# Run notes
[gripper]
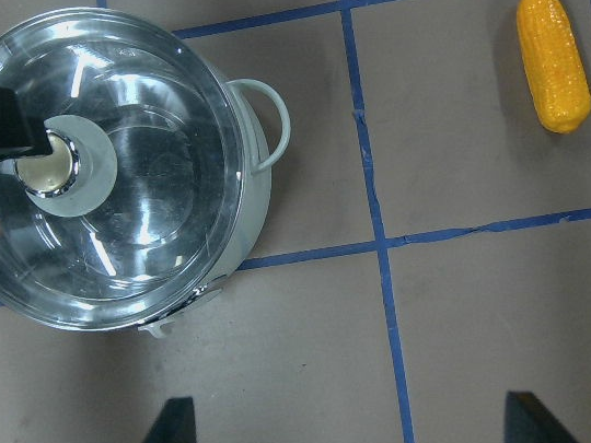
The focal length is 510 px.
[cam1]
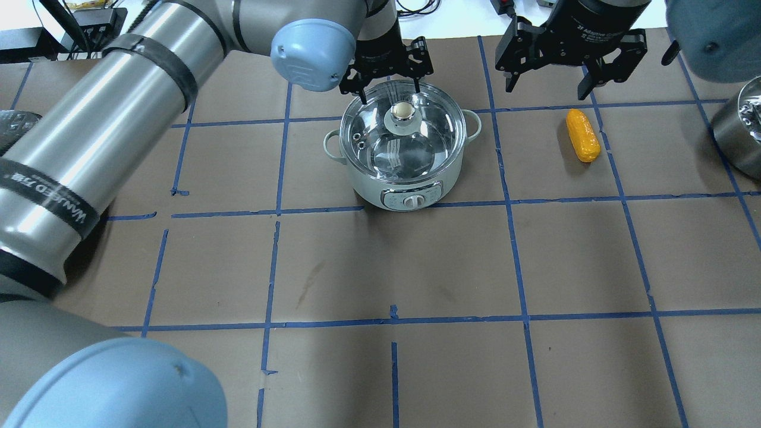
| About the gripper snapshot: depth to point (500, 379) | 49.1 cm. |
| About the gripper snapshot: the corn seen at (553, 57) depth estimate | 43.8 cm. |
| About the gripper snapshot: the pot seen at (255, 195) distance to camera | 42.2 cm. |
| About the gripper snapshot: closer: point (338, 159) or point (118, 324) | Point (118, 324). |
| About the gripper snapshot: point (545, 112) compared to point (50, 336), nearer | Point (545, 112). |
